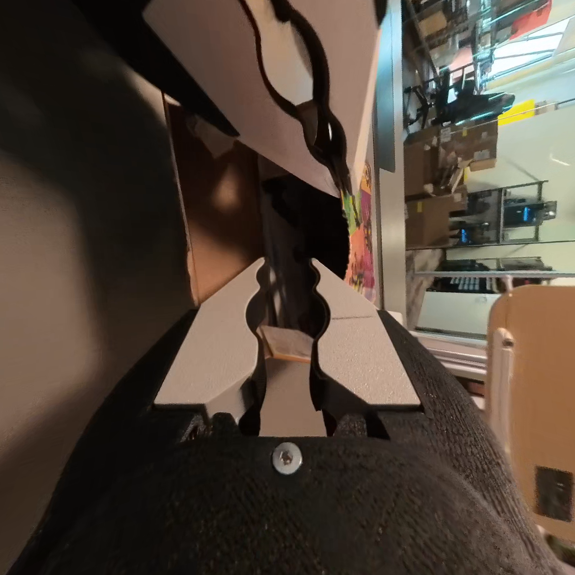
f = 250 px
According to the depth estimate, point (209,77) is eighty-four millimetres from the camera.
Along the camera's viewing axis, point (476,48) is three thousand six hundred forty-three millimetres out.
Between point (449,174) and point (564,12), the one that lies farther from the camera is point (564,12).
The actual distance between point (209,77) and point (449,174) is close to two thousand eight hundred eighty-six millimetres.
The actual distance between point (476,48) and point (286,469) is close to five thousand seven hundred sixty-nine millimetres.
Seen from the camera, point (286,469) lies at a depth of fifty-four millimetres.
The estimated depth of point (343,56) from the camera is eighty-four millimetres.
